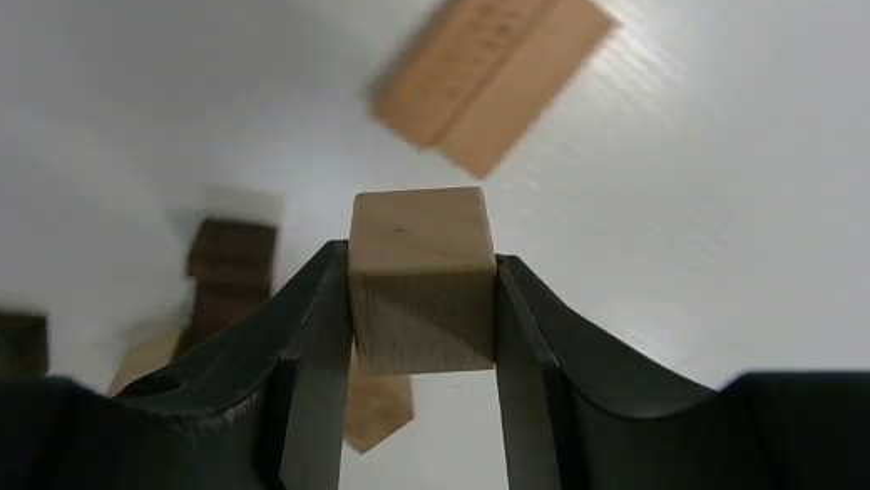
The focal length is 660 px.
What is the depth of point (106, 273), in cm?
26.1
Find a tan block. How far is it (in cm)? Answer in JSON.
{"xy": [422, 251], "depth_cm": 13.2}
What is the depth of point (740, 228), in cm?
28.1
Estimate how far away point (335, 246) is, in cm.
14.1
